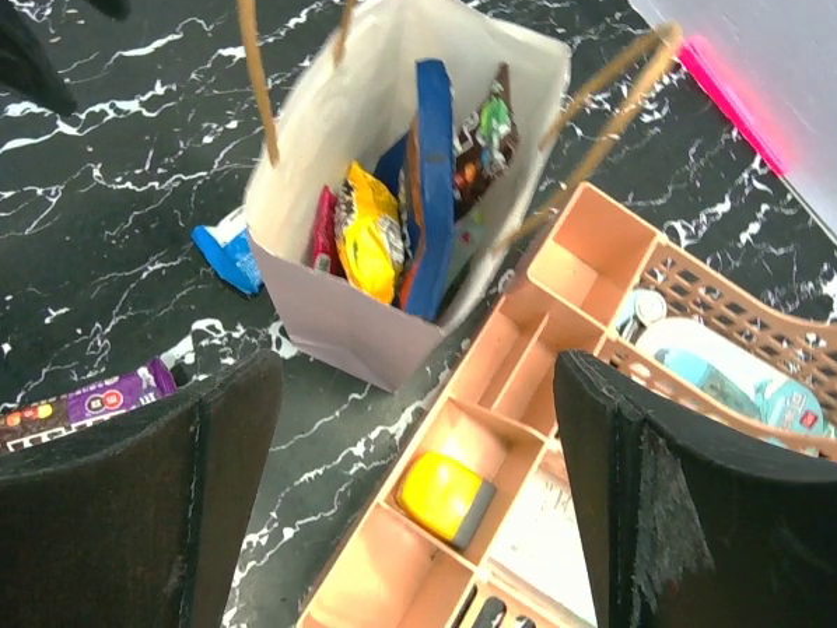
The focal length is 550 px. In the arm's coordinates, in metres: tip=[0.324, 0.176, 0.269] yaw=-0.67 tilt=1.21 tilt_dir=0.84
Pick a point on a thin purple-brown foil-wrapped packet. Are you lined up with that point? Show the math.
Thin purple-brown foil-wrapped packet: pixel (42, 421)
Where the gripper would land if lowered straight down: (370, 434)
Gap right in the image ≈ -0.197 m
Gap up in the image ≈ 0.004 m
Image right, in the arm's axes = (cos(yaw), sin(yaw)) = (cos(-0.67), sin(-0.67)) = (0.784, -0.621)
Image up, in the arm's axes = (-sin(yaw), cos(yaw)) = (0.621, 0.784)
Move = gap right · image right + gap up · image up = -0.197 · (0.784, -0.621) + 0.004 · (0.621, 0.784) = (-0.152, 0.125) m
Target = tip + move = (0.324, 0.176) + (-0.152, 0.125) = (0.172, 0.301) m
Distance to move = √((-0.152)² + 0.125²) = 0.197 m
Lined up (within 0.02 m)? 0.197 ≥ 0.02, so no
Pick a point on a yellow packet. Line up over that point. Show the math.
Yellow packet: pixel (368, 228)
Where the gripper would land if lowered straight down: (370, 434)
Gap right in the image ≈ -0.012 m
Gap up in the image ≈ 0.091 m
Image right, in the arm's axes = (cos(yaw), sin(yaw)) = (cos(-0.67), sin(-0.67)) = (0.784, -0.621)
Image up, in the arm's axes = (-sin(yaw), cos(yaw)) = (0.621, 0.784)
Move = gap right · image right + gap up · image up = -0.012 · (0.784, -0.621) + 0.091 · (0.621, 0.784) = (0.047, 0.079) m
Target = tip + move = (0.324, 0.176) + (0.047, 0.079) = (0.371, 0.255) m
Distance to move = √(0.047² + 0.079²) = 0.092 m
Lined up before moving (within 0.02 m)? 0.092 ≥ 0.02, so no
